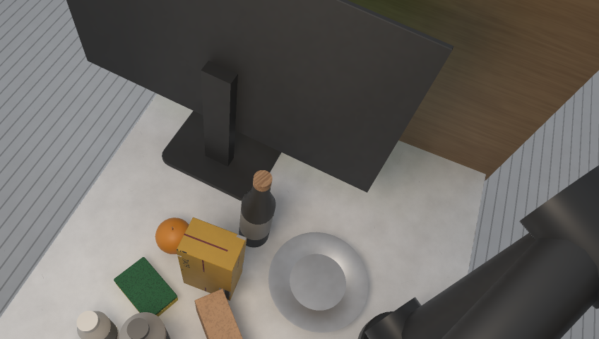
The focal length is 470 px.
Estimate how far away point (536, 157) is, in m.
2.034
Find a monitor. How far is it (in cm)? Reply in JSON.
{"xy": [268, 80], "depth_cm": 76.1}
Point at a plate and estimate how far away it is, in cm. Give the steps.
Pixel: (318, 282)
Edges: (268, 282), (368, 282)
Size in pixels = 368 − 268 = 100 px
Real size ≈ 19.3 cm
Distance from the camera = focal length × real size ÷ size in pixels = 470 × 19.3 ÷ 100 = 90.7 cm
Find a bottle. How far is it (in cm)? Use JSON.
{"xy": [96, 326], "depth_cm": 70.5}
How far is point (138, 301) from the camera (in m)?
0.821
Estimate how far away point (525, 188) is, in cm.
194.4
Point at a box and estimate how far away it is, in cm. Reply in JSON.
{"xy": [211, 257], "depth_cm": 72.3}
